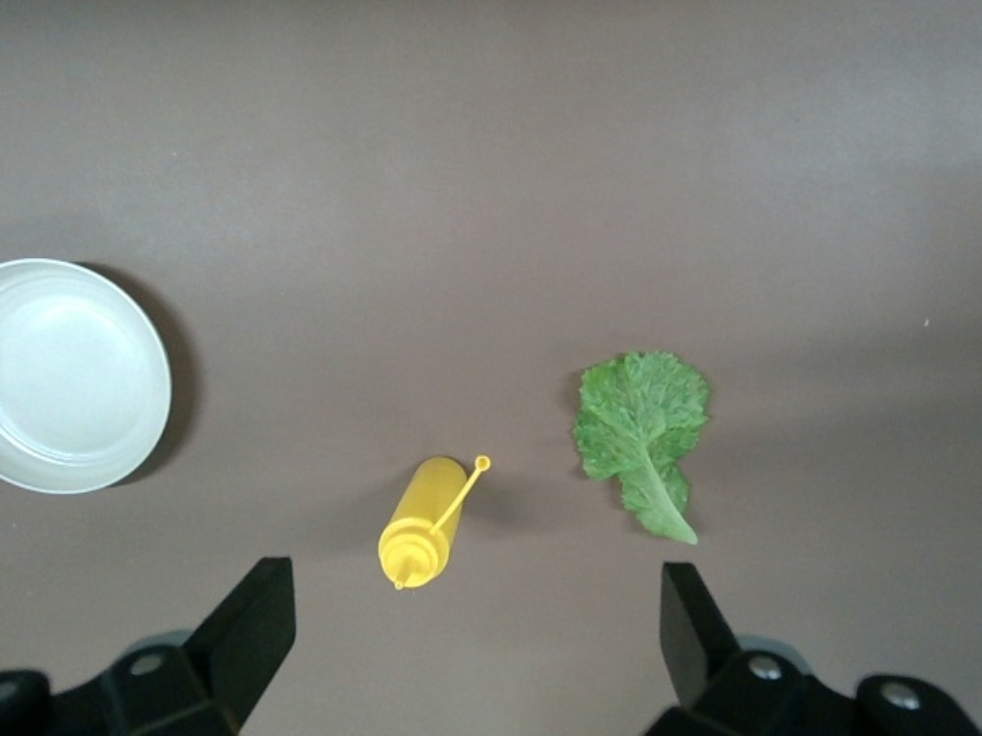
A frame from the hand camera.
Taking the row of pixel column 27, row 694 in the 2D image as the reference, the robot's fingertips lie above it.
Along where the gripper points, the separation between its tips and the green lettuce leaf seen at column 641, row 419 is 0.363 m.
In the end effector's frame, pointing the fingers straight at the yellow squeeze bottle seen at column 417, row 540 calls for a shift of 0.057 m to the left and 0.093 m down.
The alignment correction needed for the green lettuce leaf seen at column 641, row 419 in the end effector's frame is 0.112 m to the right and 0.043 m down.
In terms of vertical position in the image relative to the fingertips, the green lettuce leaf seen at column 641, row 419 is further up.
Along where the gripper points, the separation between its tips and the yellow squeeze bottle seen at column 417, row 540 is 0.237 m.
